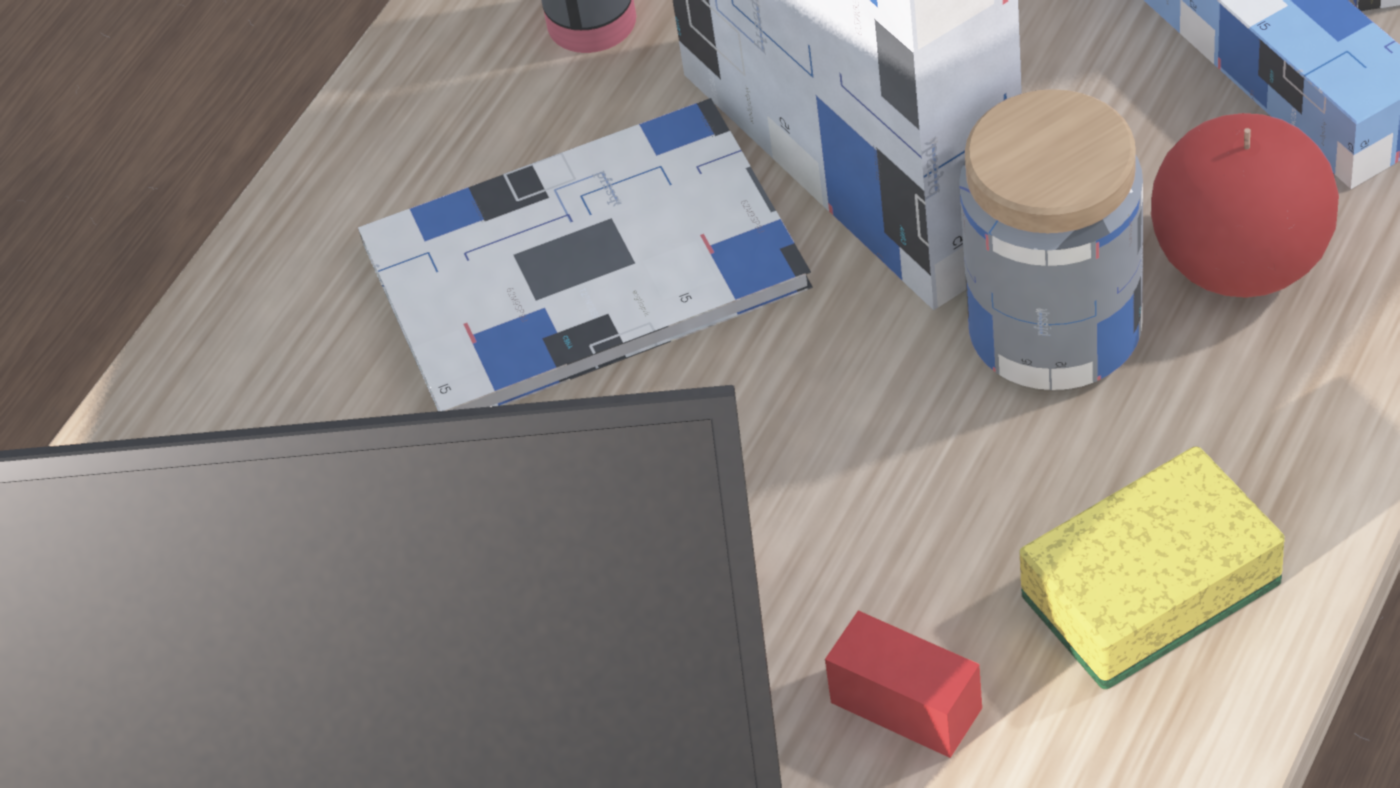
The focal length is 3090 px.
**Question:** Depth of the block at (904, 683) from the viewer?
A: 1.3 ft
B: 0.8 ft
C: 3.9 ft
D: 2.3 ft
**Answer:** C: 3.9 ft

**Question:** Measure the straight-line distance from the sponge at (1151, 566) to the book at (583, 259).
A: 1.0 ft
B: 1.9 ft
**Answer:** A: 1.0 ft

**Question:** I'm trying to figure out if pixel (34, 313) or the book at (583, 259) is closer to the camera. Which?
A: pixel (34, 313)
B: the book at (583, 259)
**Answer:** B: the book at (583, 259)

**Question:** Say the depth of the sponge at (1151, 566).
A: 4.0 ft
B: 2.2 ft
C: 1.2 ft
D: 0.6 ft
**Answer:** A: 4.0 ft

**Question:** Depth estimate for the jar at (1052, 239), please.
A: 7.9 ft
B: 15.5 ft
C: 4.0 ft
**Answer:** C: 4.0 ft

